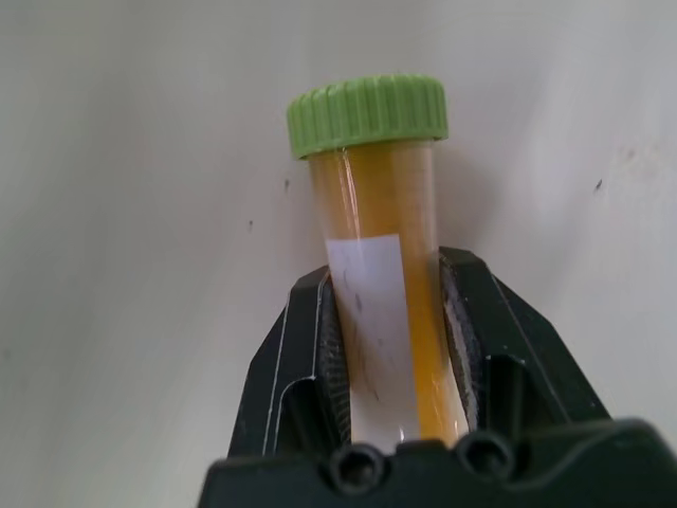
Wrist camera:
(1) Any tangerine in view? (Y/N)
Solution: N.
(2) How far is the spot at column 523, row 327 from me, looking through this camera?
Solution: 0.068 m.
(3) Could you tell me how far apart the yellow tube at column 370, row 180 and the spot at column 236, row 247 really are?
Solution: 0.039 m.
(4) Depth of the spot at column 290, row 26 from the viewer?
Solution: 0.098 m.
